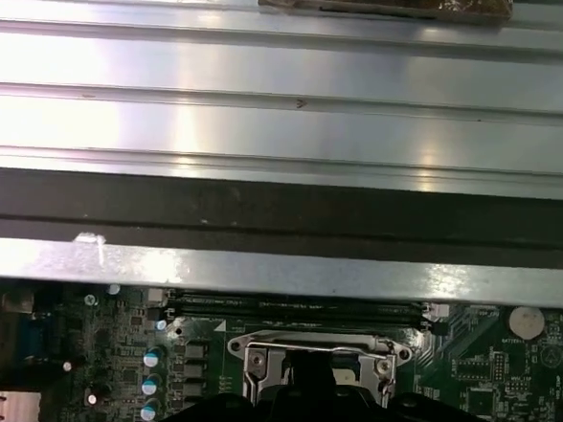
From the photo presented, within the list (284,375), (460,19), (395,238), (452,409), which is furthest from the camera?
(460,19)

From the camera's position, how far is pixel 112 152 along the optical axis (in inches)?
9.54

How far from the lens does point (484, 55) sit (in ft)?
0.797

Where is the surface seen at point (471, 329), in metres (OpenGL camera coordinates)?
(0.107, -0.067, -0.210)

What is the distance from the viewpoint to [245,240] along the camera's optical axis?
0.064 metres

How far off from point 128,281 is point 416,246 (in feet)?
0.160

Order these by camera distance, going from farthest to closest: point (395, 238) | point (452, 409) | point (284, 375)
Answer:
point (284, 375), point (452, 409), point (395, 238)

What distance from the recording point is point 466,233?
0.063m

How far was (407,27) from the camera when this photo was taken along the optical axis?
0.796 ft

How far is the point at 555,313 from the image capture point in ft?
0.691

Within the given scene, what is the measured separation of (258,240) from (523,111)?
0.812 ft

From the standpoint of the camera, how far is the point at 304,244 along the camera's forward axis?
0.209ft

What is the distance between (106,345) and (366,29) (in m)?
0.246

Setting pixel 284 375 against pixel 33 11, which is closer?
pixel 284 375

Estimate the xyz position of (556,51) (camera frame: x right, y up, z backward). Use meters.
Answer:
(0.177, 0.103, -0.242)

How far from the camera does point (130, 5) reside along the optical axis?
0.244 m

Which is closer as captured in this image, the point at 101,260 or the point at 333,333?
the point at 101,260

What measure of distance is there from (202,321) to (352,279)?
0.164 metres

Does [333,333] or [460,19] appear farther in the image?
[460,19]

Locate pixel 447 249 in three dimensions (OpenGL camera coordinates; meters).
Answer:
(0.028, -0.006, -0.064)

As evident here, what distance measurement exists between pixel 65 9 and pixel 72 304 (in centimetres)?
18.4

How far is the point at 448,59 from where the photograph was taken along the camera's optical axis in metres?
0.243

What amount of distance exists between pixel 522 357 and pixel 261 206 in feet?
0.719
